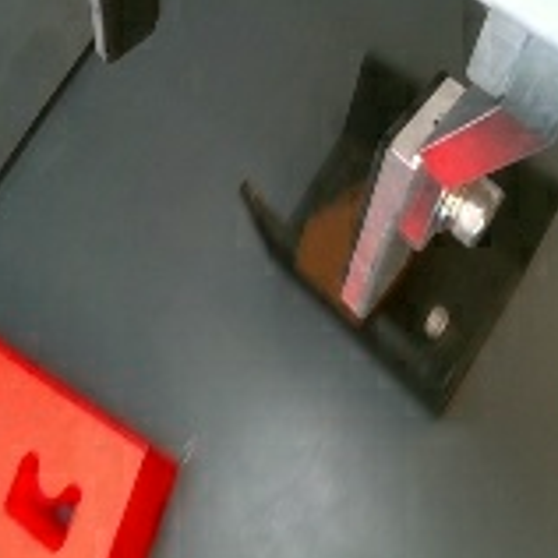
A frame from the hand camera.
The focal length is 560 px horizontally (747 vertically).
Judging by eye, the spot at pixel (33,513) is 11.9 inches from the camera.
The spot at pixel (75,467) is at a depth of 11.4 inches.
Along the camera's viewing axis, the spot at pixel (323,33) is 15.3 inches out.
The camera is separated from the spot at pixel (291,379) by 13.0 inches.
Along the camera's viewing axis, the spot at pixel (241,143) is 14.9 inches out.
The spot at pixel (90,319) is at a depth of 14.5 inches.
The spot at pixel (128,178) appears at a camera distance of 15.4 inches.
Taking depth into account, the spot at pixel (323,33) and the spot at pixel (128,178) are 6.2 inches apart.
